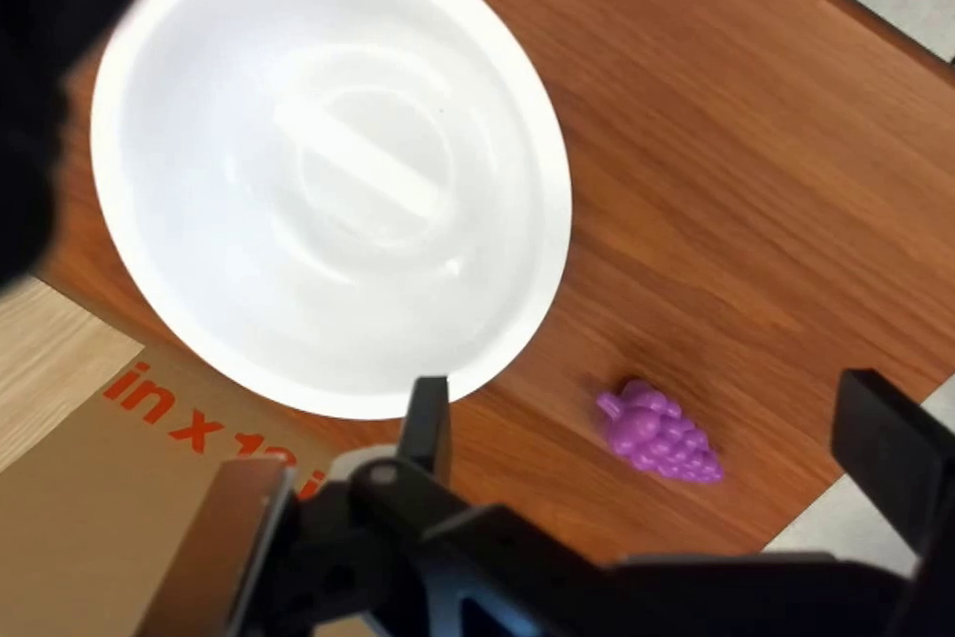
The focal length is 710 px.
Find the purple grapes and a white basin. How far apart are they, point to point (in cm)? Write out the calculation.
Purple grapes: pixel (659, 437), depth ≈ 36.5 cm
White basin: pixel (336, 201), depth ≈ 36.9 cm
Offset across the image ≈ 20.7 cm
Depth offset = 36.9 - 36.5 = 0.4 cm
Total distance = sqrt(offset across the image^2 + depth offset^2) = sqrt(20.7^2 + 0.4^2) = 20.7 cm
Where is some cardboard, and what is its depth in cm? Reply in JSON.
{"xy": [114, 510], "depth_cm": 36.6}
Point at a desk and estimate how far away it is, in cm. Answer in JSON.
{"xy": [774, 229], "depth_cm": 33.9}
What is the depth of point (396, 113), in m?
0.345
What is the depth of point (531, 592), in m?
0.081
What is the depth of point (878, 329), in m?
0.349
